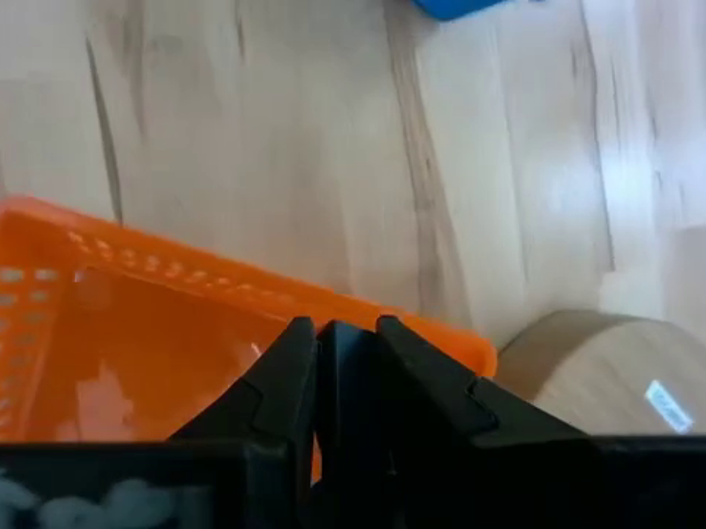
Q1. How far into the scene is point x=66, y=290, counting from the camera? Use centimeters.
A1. ~16.0 centimeters.

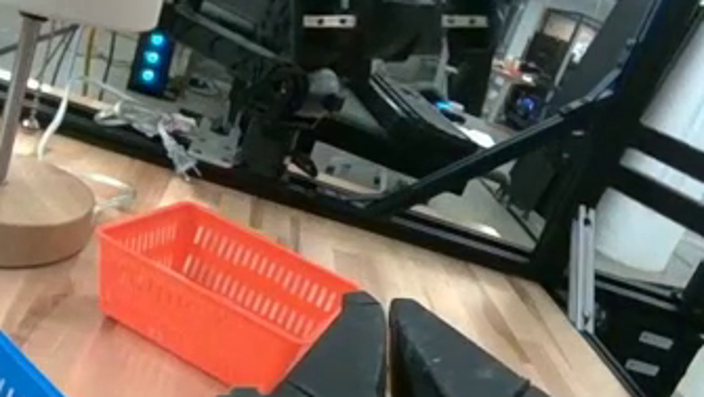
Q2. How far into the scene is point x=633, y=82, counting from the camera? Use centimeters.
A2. ~77.0 centimeters.

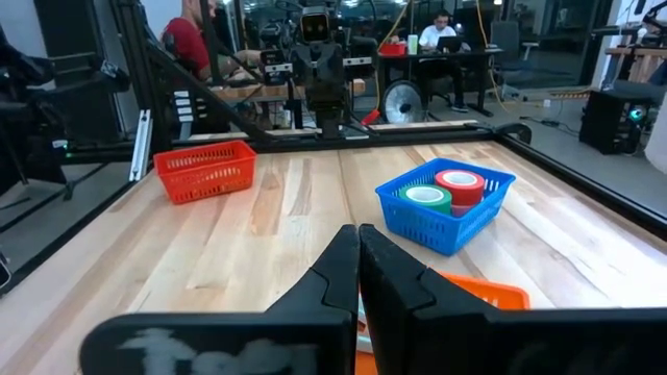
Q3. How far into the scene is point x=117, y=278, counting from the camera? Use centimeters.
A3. ~36.7 centimeters.

